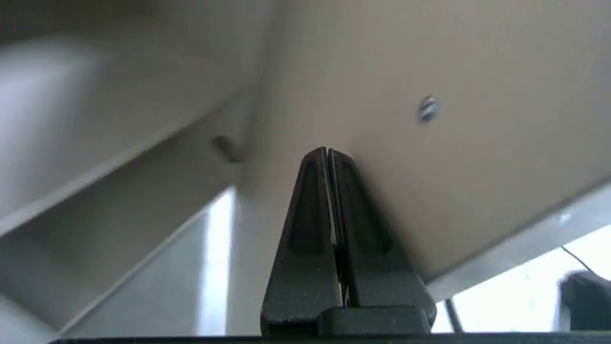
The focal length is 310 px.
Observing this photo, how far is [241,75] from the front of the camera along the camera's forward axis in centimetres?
49.5

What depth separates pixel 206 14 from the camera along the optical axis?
0.457 meters
